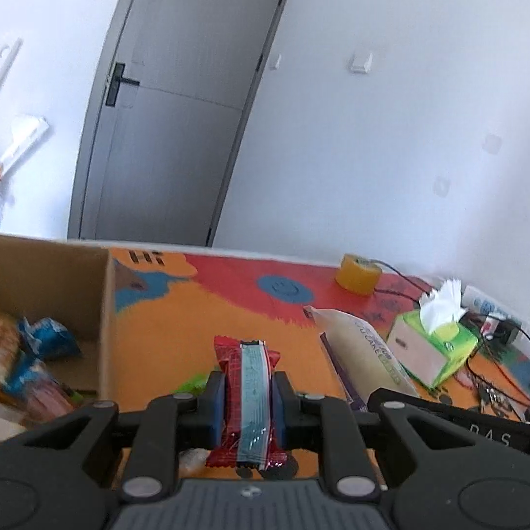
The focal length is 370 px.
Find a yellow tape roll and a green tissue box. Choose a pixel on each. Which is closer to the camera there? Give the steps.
Yellow tape roll: at (358, 272), depth ~ 65.9 cm
Green tissue box: at (434, 349), depth ~ 42.2 cm
Comparison: 42.2 < 65.9
Closer to the camera: green tissue box
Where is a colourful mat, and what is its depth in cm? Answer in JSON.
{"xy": [233, 304], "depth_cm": 49.7}
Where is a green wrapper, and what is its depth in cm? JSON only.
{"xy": [192, 383], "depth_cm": 31.6}
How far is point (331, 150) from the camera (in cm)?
133.5
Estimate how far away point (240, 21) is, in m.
1.611
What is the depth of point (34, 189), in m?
1.613
